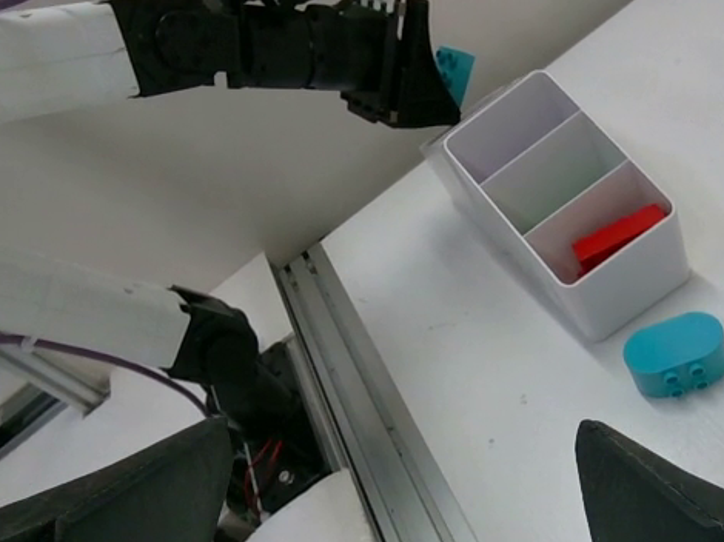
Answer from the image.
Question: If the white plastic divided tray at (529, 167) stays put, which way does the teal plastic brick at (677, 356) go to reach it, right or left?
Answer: left

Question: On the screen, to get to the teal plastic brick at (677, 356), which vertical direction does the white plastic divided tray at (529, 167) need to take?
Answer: down

